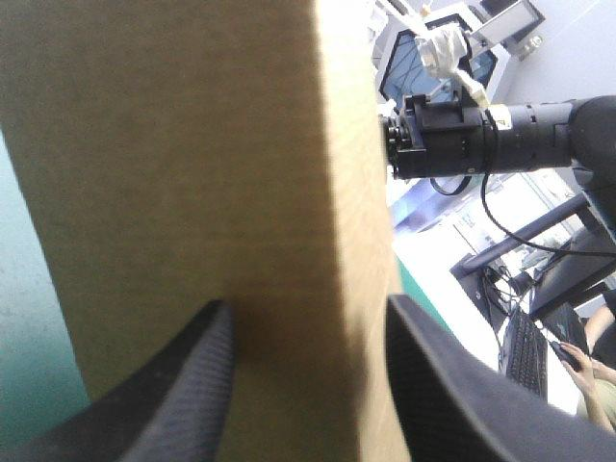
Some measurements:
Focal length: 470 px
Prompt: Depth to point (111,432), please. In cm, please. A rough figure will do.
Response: 7 cm.

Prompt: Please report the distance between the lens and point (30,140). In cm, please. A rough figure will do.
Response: 12 cm.

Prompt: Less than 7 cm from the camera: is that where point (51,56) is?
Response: No.

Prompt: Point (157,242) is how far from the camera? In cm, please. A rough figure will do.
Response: 12 cm.

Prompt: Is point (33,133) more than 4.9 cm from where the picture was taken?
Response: Yes.

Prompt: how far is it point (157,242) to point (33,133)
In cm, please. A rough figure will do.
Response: 4 cm.

